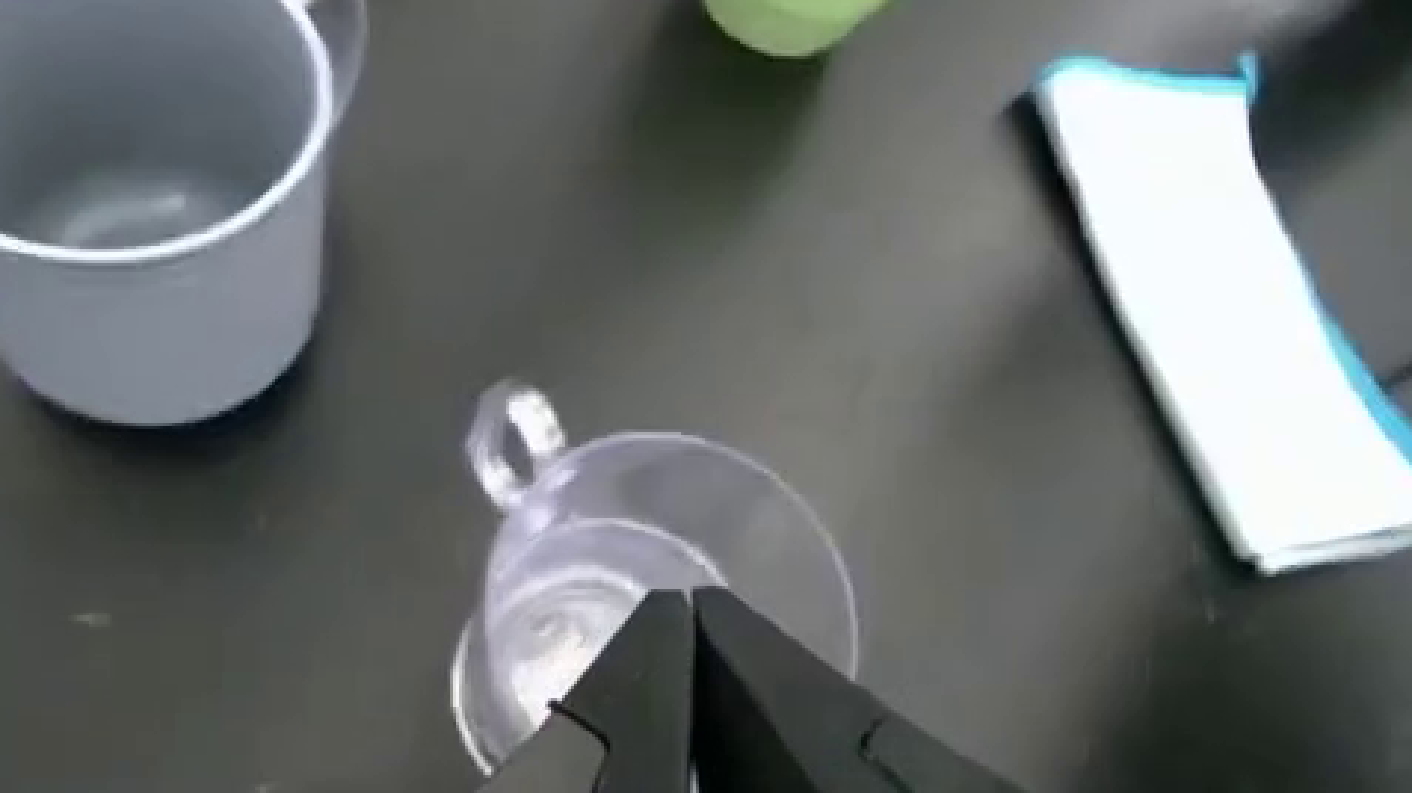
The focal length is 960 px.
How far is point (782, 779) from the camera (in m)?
0.066
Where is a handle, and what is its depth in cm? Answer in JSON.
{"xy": [510, 412], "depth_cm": 29.5}
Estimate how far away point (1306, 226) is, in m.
0.426
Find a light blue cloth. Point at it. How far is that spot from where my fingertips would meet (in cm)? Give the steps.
Where the fingertips would meet: at (690, 617), depth ~ 10.9 cm
Light blue cloth: at (1318, 471), depth ~ 34.9 cm
Ahead = object depth - fingertip depth = 34.9 - 10.9 = 24.0 cm
Right of the fingertips ~ 25.5 cm
Down from the fingertips ~ -1.2 cm
Straight-line distance = sqrt(ahead**2 + right**2 + down**2) = sqrt(24.0**2 + 25.5**2 + (-1.2)**2) = 35.0 cm
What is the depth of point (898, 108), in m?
0.397
